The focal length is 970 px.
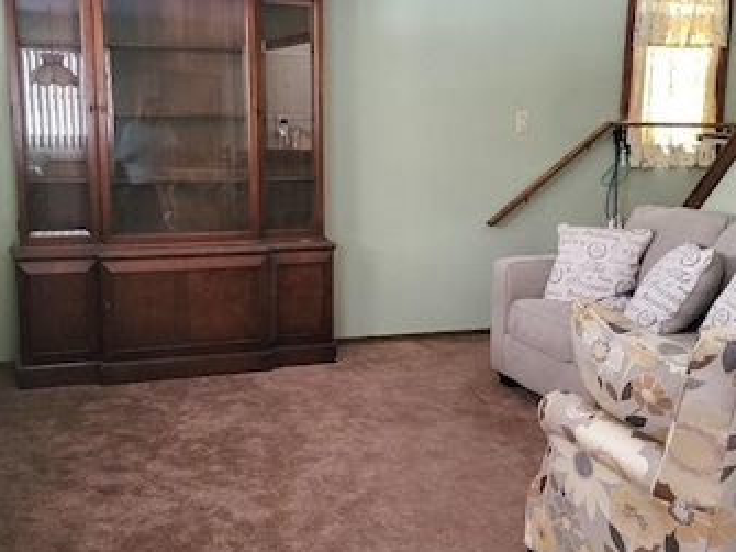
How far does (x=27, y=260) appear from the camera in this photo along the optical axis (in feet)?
14.7

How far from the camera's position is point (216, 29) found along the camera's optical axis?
476cm

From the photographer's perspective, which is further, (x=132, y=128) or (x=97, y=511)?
(x=132, y=128)

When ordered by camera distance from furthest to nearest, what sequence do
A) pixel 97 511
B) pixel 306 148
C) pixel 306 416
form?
pixel 306 148 → pixel 306 416 → pixel 97 511

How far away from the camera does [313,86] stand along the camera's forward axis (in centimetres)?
494

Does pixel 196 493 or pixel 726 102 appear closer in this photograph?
pixel 196 493

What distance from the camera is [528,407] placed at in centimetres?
432

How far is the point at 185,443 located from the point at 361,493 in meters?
0.86

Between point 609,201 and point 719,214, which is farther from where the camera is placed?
point 609,201

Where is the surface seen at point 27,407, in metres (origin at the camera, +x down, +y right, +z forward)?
(0.57, -1.47, 4.28)

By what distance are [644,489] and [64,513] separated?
1.96 m

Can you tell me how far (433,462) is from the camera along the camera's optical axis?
143 inches

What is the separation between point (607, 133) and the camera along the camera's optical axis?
5.80 metres

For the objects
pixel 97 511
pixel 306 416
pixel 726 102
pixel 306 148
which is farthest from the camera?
pixel 726 102

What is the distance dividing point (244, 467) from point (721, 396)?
214 cm

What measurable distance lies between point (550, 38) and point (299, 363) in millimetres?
2371

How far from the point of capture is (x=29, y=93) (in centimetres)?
451

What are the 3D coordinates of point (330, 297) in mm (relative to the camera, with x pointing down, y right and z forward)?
(115, -188, 4986)

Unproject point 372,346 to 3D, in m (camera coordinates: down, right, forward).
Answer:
(0.39, 0.03, 5.40)

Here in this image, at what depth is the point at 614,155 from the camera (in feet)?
19.2

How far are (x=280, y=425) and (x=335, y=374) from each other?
81 cm

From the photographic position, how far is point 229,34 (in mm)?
4771

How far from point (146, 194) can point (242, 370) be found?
0.97m
